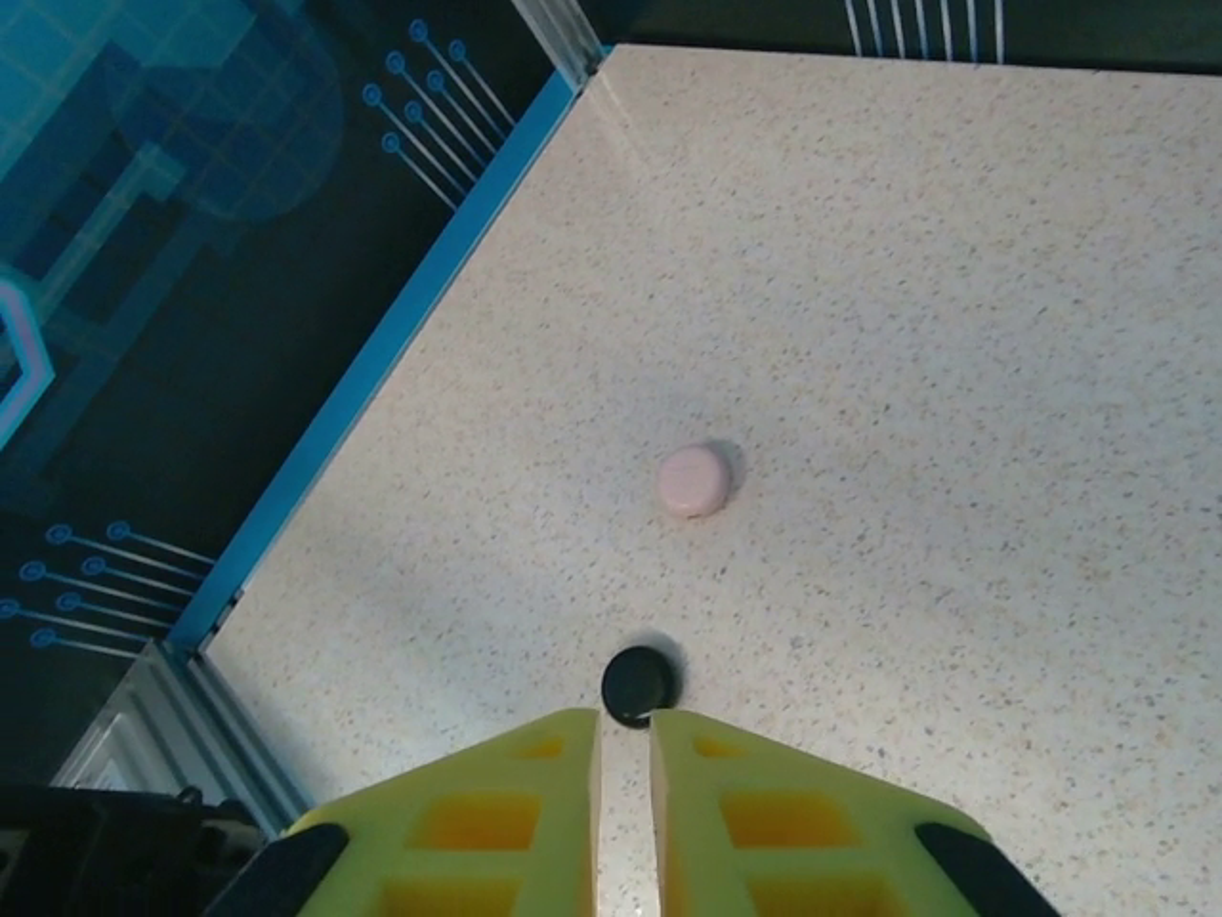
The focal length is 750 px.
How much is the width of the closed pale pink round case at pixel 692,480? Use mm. about 47 mm
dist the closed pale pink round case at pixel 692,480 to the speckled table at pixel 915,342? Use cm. about 16.4 cm
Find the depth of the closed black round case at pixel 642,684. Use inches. about 17.4 in
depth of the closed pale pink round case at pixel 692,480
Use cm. about 48.1 cm
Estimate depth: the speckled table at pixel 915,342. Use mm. about 467 mm
